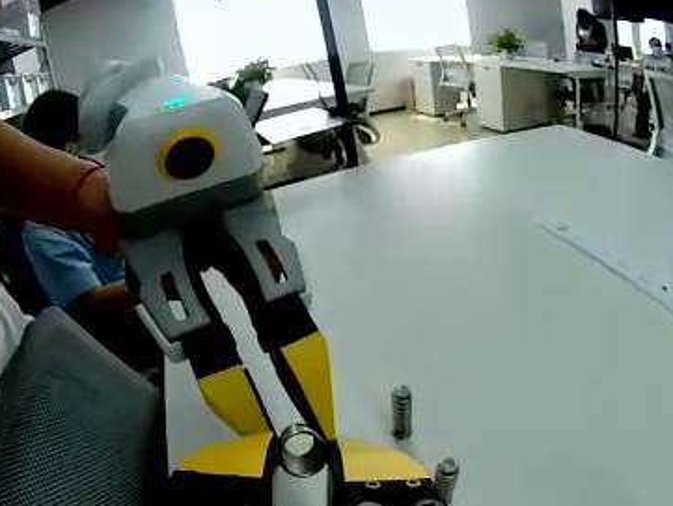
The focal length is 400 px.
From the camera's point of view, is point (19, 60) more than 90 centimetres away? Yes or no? Yes.
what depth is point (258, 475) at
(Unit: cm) I'd say 7.9 centimetres.
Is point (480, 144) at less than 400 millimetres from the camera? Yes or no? No.
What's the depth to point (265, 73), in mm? Maybe 3117 millimetres.
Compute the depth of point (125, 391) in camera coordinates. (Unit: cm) Looks like 33.3 centimetres.
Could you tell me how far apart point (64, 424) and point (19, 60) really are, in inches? Straight line: 137.5 inches.
